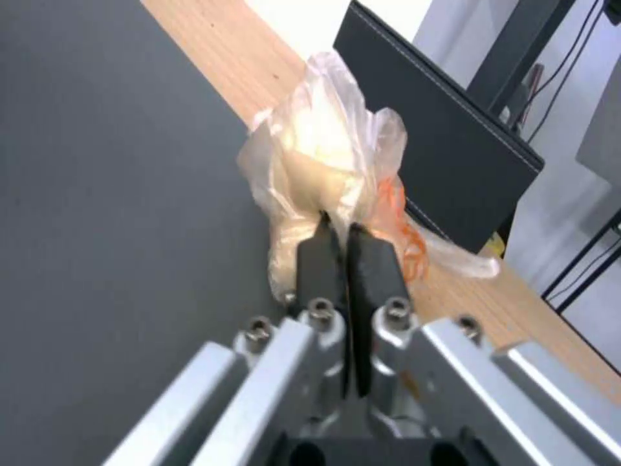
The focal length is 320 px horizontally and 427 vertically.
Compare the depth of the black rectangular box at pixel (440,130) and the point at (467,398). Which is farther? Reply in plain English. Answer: In this photo, of the black rectangular box at pixel (440,130) and the point at (467,398), the more distant one is the black rectangular box at pixel (440,130).
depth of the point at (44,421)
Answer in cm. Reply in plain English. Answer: The estimated depth of the point at (44,421) from the camera is 8.4 cm.
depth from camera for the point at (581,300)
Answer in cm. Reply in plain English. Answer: The range from the camera to the point at (581,300) is 217.9 cm.
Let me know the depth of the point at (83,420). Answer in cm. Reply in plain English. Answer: The estimated depth of the point at (83,420) from the camera is 8.8 cm.
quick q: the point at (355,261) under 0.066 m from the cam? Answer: No.
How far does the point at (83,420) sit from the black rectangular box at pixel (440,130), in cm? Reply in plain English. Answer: In the real scene, the black rectangular box at pixel (440,130) and the point at (83,420) are separated by 28.7 cm, point to point.
